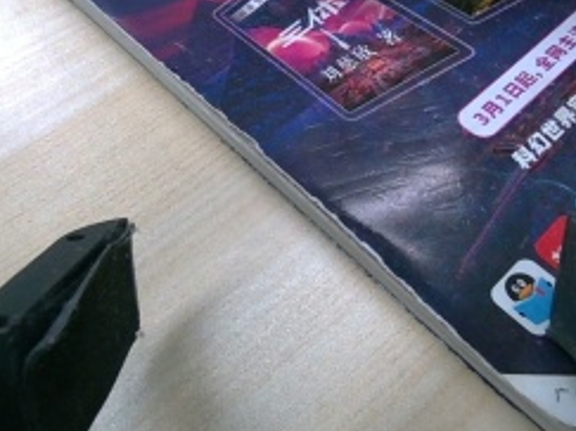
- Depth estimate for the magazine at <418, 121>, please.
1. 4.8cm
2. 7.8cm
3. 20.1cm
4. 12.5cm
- 4
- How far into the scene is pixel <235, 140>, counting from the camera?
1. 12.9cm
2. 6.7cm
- 1
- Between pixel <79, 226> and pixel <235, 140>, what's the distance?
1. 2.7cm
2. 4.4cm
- 2
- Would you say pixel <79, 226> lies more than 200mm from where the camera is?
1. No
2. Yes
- 1
